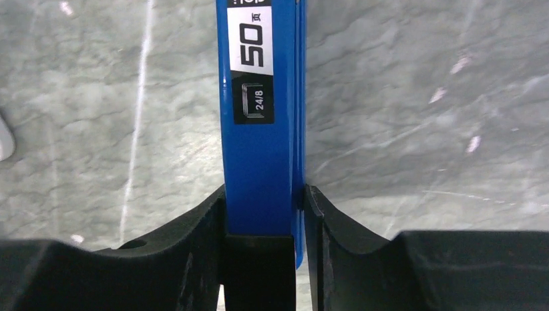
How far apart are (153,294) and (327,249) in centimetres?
5.1

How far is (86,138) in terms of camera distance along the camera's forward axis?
0.148m

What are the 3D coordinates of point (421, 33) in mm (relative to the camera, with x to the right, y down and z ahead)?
(59, -49, 114)

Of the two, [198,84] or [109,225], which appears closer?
[198,84]

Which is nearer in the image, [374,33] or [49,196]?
[374,33]

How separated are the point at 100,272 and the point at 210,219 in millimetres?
63

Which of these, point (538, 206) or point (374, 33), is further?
point (538, 206)

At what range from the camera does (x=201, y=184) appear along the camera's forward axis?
0.155m

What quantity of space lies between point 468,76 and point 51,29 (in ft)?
0.588

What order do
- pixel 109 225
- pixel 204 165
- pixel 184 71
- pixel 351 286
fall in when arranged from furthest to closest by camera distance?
pixel 109 225, pixel 204 165, pixel 184 71, pixel 351 286

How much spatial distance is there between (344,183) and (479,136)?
0.066 m

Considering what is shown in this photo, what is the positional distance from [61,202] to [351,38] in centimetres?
17.9

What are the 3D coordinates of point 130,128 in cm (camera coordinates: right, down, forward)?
(-7.1, -1.3, 14.3)

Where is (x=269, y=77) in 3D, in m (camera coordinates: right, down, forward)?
(-0.002, -0.027, 0.101)

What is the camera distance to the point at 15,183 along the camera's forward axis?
16.5 cm

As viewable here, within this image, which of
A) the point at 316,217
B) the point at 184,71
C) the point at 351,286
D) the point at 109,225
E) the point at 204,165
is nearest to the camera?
the point at 351,286

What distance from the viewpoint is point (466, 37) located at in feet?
0.372

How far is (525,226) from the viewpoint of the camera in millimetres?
152

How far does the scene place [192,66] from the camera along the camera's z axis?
0.128m

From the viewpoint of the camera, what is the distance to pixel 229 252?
4.69 inches

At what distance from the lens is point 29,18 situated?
0.406ft

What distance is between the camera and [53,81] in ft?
0.445

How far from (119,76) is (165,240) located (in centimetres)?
8.8
